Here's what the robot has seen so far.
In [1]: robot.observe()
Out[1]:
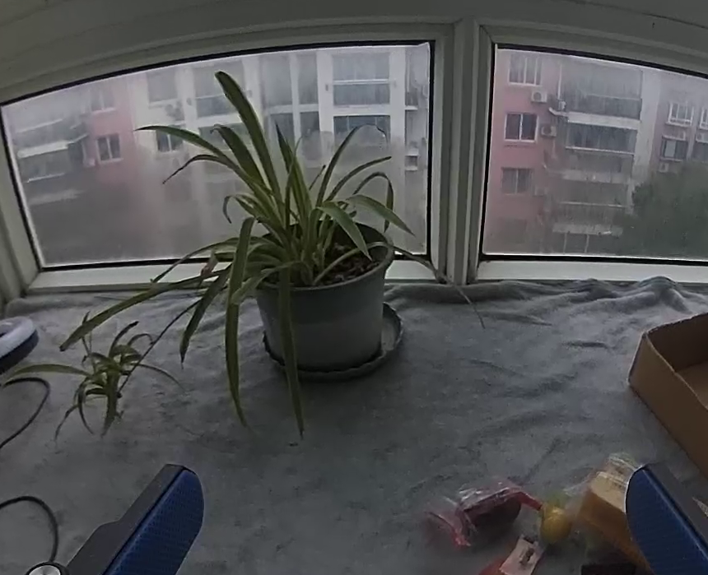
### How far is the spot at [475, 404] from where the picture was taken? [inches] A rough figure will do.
18

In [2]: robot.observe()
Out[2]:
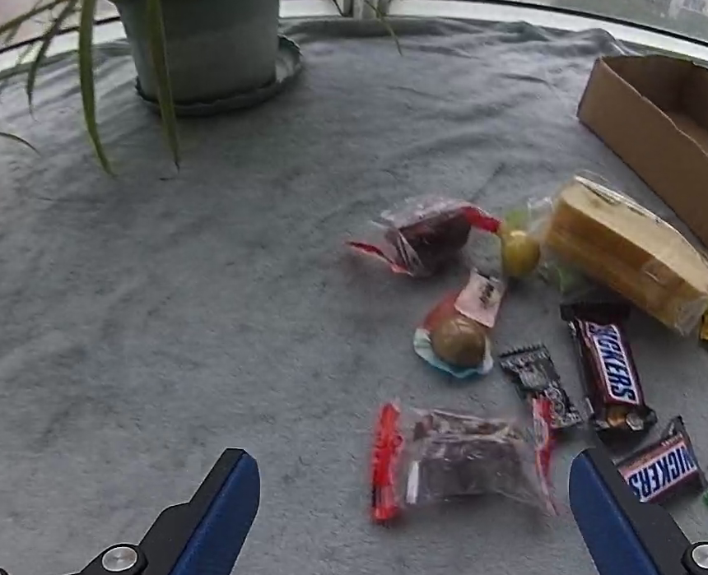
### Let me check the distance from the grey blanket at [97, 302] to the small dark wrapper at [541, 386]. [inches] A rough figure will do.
10

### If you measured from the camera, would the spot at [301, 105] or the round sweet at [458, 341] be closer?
round sweet at [458, 341]

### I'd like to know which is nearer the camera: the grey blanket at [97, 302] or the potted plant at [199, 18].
grey blanket

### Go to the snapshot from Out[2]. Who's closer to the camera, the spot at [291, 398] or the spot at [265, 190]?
spot at [291, 398]

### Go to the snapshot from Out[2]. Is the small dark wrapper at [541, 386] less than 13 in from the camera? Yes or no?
Yes

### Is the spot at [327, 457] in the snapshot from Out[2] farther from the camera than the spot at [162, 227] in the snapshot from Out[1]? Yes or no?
No

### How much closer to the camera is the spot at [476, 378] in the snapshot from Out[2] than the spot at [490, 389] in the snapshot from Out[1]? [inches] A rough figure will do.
9

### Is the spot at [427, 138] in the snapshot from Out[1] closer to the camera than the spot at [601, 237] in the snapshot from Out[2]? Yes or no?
No

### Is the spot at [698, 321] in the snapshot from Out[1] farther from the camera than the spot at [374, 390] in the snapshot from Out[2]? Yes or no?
Yes

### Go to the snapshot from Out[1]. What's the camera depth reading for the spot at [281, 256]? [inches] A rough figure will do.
18

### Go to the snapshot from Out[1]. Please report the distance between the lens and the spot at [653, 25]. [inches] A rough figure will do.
17

